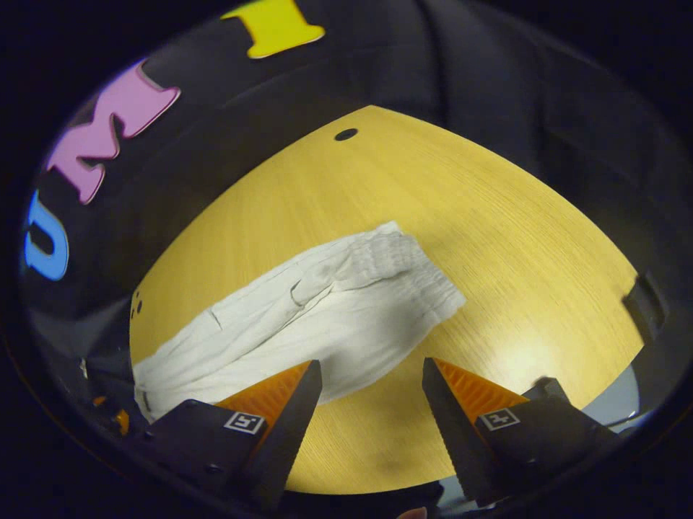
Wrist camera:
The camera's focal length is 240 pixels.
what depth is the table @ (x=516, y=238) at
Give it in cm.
The depth is 18.3 centimetres.

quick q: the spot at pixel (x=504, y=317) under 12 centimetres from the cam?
no

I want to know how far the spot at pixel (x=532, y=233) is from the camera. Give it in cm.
Looks like 17.6 centimetres.

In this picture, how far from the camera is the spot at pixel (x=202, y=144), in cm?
39.1 centimetres from the camera.

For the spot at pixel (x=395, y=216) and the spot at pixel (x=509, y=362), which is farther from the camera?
It's the spot at pixel (x=395, y=216).

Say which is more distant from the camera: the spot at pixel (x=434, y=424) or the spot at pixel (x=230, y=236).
The spot at pixel (x=230, y=236) sits farther back.

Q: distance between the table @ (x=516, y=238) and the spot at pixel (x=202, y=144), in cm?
Just about 60.7 centimetres.

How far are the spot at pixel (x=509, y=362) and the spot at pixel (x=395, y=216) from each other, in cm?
Around 21.1 centimetres, point to point.

